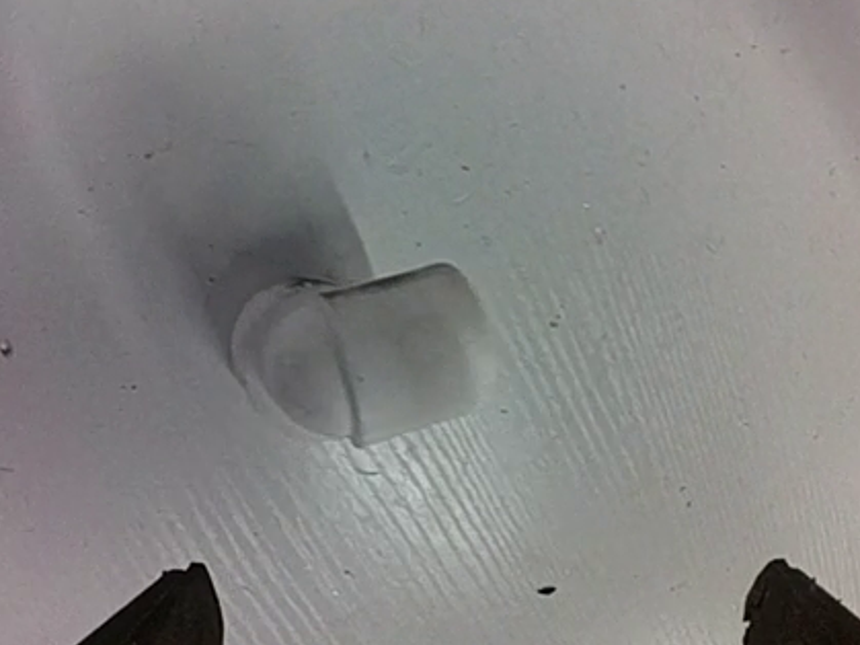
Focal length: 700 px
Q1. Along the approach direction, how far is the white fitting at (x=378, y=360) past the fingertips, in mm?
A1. 48 mm.

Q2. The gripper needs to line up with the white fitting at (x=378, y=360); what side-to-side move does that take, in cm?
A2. Left by 2.2 cm.

